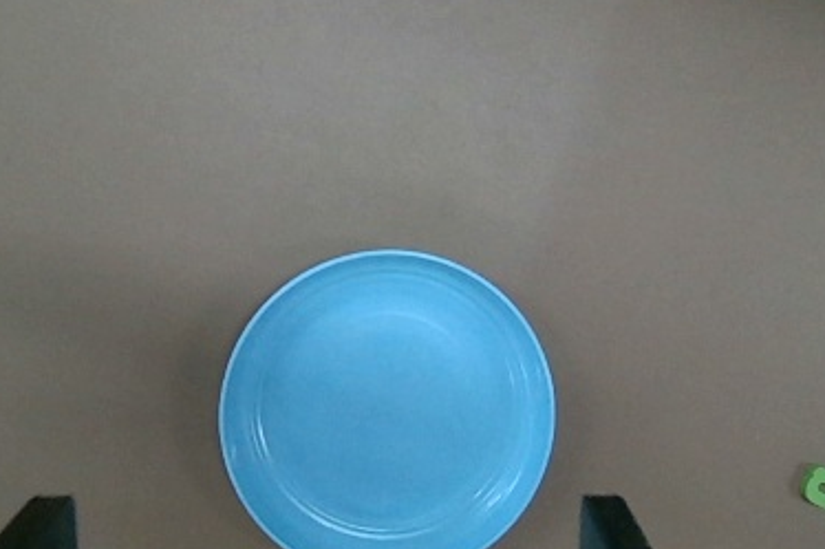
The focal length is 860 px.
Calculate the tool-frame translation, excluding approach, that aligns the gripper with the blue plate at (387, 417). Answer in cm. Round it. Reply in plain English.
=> Move the gripper 1 centimeter right and 11 centimeters down.
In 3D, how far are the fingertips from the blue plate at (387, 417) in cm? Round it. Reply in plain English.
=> roughly 37 centimeters
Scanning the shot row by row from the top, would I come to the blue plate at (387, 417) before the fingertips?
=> Yes.
